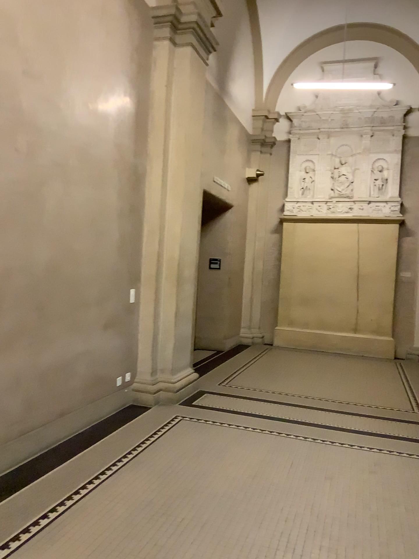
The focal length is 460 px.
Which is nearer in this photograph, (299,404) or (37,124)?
(37,124)

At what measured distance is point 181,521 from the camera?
8.91ft

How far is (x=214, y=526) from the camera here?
2691mm

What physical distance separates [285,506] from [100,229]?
2762 millimetres

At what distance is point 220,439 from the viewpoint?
4047mm

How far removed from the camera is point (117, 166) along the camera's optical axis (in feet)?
14.9

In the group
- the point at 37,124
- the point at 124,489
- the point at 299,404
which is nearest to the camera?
the point at 124,489

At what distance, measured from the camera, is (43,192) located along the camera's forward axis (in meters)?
3.45

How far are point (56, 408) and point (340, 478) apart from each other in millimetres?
2266

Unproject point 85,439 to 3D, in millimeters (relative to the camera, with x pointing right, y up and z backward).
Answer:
(-1052, -1352, -3900)

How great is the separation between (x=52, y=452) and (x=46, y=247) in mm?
1583

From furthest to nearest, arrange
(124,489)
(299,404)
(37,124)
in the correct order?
(299,404) → (37,124) → (124,489)

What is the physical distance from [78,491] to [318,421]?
2.51 metres

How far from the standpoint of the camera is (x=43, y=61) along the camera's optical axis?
335 cm

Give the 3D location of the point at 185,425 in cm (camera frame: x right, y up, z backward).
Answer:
(-23, -138, -433)

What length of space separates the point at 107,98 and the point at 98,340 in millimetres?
2244

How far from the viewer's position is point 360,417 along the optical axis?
473 centimetres

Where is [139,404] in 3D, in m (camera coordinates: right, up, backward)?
(-0.74, -1.32, -4.87)

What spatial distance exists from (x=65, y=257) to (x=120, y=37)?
227cm

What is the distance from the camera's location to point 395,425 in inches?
180

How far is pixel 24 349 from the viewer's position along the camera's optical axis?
132 inches

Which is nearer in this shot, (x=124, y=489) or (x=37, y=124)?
(x=124, y=489)

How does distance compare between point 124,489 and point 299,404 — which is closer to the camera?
point 124,489
